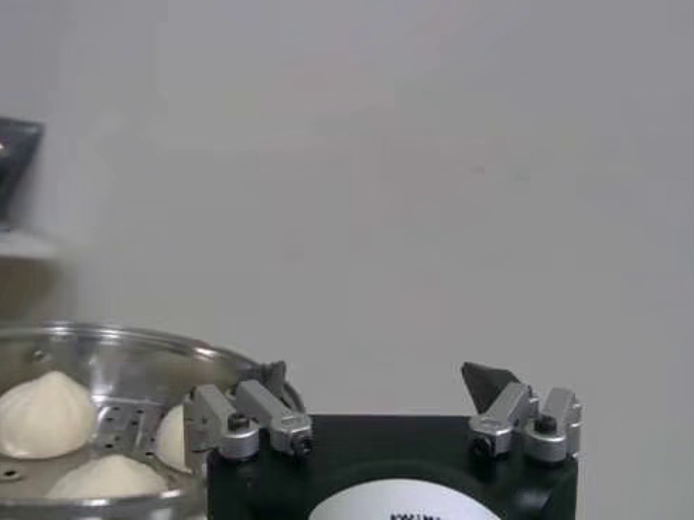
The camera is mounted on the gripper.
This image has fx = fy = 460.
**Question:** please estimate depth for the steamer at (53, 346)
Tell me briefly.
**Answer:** Maybe 430mm.

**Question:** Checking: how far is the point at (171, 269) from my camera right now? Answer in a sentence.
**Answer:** The camera is 802mm from the point at (171, 269).

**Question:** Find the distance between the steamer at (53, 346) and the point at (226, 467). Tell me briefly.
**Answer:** Estimated: 371mm.

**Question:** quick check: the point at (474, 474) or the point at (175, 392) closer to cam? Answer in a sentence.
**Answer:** The point at (474, 474) is closest.

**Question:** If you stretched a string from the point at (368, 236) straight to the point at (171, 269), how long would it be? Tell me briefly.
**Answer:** Estimated: 408mm.

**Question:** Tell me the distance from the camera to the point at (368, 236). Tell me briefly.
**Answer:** Roughly 564mm.

